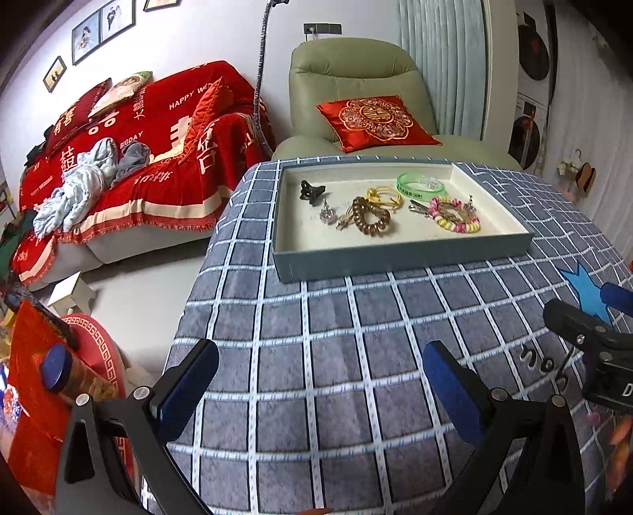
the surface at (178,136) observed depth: 107.2cm.
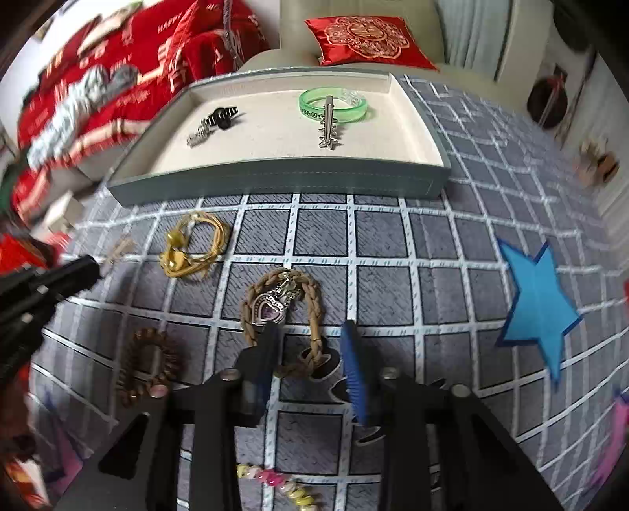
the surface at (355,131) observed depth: 20.4cm.
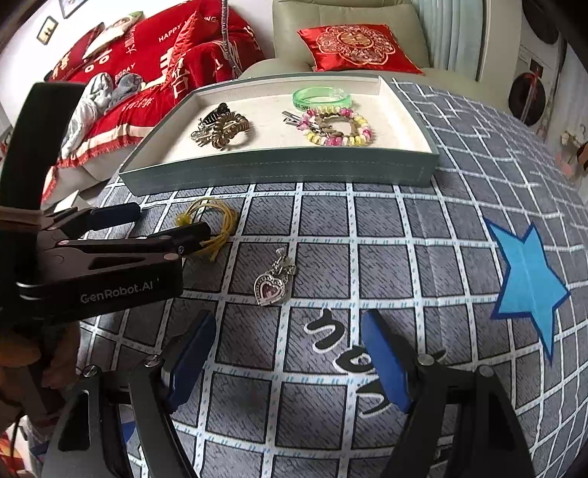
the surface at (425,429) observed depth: 4.0cm.
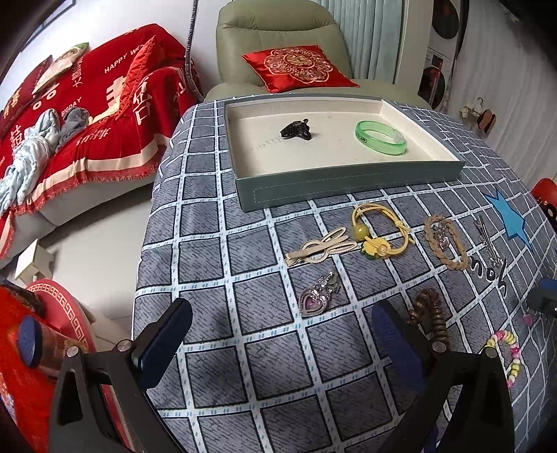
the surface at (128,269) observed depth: 76.0cm.
